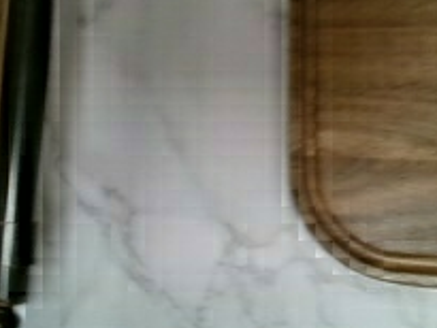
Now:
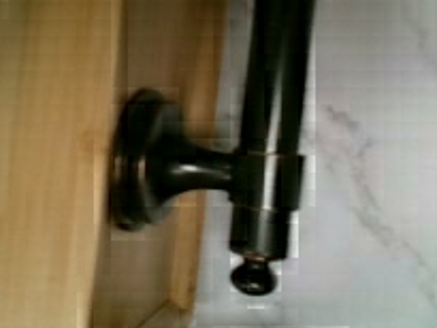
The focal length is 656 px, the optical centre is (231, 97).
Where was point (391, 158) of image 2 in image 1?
[149, 223]
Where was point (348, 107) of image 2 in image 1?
[116, 185]
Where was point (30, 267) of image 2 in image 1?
out of view
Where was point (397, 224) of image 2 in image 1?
[156, 276]
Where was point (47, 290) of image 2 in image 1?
out of view
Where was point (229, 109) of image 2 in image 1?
hidden
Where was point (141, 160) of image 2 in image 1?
out of view
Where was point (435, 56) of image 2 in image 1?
[178, 141]
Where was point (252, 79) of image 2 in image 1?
out of view
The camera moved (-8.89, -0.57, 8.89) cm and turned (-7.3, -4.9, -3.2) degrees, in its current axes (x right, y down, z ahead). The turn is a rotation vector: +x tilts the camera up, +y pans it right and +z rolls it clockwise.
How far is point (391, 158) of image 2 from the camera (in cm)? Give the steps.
Match in image 1: (149, 223)
Lens distortion: small
With the camera's turn undone = (149, 223) rotated by (7.3, 4.9, 3.2) degrees = (202, 134)
Parallax in x = 202 - 391 = -189 px
Pixels from centre = 202 - 231 = -29 px
Depth = (focal length * move right - pixels from centre * move ahead) / parallax = (656 * (-8.89) - (-29) * 8.89) / (-189) = (-5831.84 - (-257.81)) / (-189) = -5574.03 / (-189) = 29.5 cm
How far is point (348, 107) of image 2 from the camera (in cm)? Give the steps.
Match in image 1: (116, 185)
Lens distortion: small
With the camera's turn undone = (116, 185) rotated by (7.3, 4.9, 3.2) degrees = (172, 96)
Parallax in x = 172 - 348 = -176 px
Pixels from centre = 172 - 231 = -59 px
Depth = (focal length * move right - pixels from centre * move ahead) / parallax = (656 * (-8.89) - (-59) * 8.89) / (-176) = (-5831.84 - (-524.51)) / (-176) = -5307.33 / (-176) = 30.2 cm
